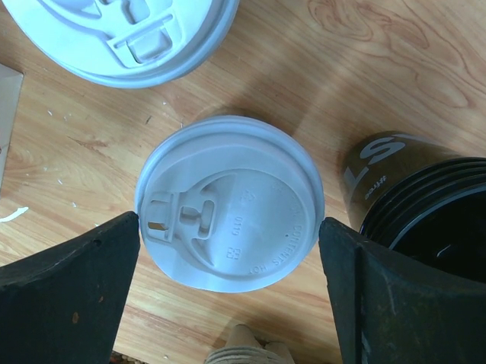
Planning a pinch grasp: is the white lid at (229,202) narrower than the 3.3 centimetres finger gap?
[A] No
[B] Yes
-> A
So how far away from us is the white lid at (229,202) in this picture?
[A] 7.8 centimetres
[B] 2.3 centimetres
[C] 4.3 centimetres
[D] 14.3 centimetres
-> D
